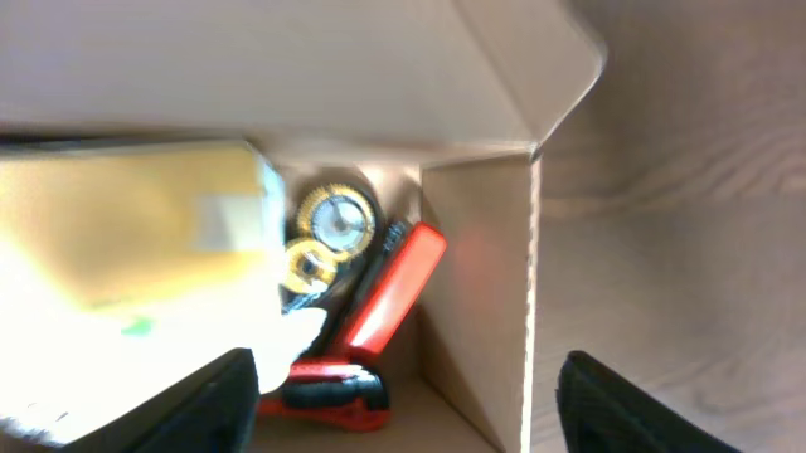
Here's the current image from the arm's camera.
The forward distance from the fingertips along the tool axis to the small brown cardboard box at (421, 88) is 4 inches.
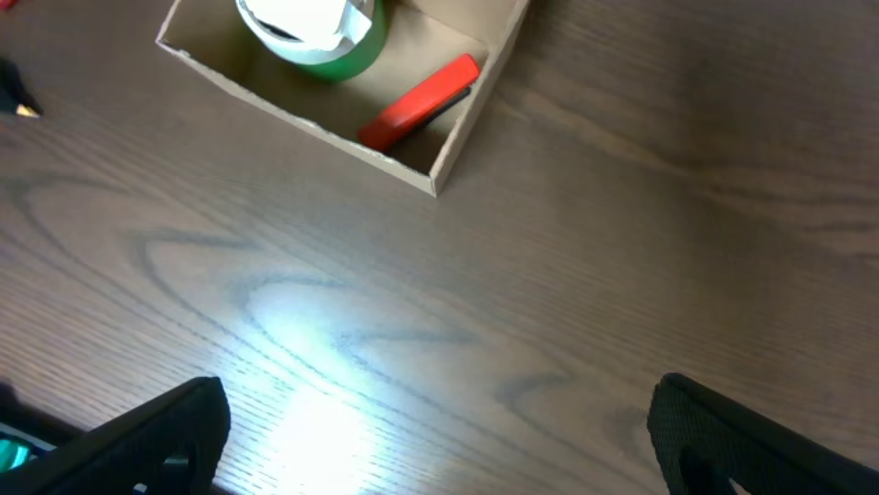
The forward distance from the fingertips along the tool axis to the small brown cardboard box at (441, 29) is 13 inches.
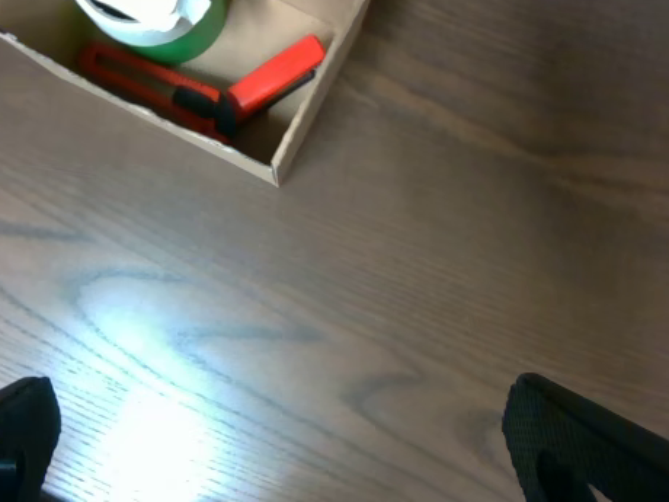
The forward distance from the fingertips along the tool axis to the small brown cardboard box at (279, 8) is 13 inches.
